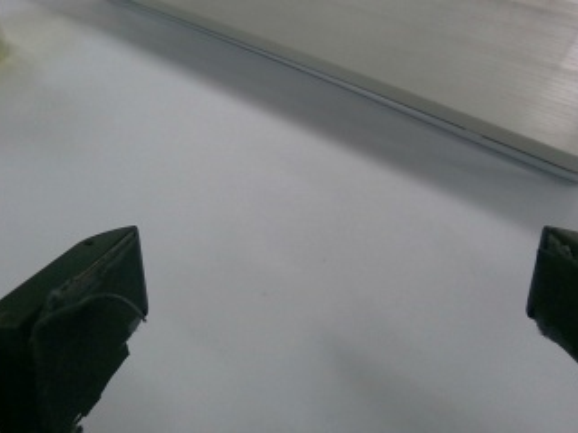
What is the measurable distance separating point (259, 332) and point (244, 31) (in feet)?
0.680

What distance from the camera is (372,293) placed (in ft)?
0.561

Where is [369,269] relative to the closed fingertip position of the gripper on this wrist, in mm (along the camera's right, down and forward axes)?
(24, 18, 66)

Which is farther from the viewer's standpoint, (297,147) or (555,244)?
(297,147)

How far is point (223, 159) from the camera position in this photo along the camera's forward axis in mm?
224

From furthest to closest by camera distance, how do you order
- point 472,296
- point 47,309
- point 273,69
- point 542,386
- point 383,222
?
point 273,69 > point 383,222 > point 472,296 > point 542,386 > point 47,309

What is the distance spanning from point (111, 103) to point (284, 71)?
0.382ft

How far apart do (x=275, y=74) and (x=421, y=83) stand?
0.317 feet

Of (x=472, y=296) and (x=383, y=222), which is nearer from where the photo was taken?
(x=472, y=296)

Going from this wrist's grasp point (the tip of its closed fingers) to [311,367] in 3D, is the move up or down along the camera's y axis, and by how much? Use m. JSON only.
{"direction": "down", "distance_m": 0.053}

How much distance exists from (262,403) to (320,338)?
0.109 feet

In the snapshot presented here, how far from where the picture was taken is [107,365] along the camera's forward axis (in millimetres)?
73

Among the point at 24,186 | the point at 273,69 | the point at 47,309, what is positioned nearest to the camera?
the point at 47,309

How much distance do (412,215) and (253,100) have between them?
0.126m

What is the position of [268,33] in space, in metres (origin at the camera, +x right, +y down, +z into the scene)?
(-0.014, -0.125, 0.267)

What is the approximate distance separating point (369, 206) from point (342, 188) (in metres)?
0.018

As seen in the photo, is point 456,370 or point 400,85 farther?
point 400,85

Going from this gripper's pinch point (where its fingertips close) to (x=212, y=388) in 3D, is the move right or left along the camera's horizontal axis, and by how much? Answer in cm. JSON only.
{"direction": "left", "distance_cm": 4.2}

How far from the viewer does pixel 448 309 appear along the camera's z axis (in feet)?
0.539

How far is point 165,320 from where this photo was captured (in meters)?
0.171

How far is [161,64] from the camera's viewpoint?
0.283m

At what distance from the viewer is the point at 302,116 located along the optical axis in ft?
0.786

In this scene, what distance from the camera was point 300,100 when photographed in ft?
0.816

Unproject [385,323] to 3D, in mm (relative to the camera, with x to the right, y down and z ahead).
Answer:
(41, 45, 163)

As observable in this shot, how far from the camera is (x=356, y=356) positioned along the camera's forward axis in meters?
0.156

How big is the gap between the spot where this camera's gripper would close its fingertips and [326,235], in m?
0.078

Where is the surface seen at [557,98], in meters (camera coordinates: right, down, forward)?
(0.149, -0.066, 0.211)
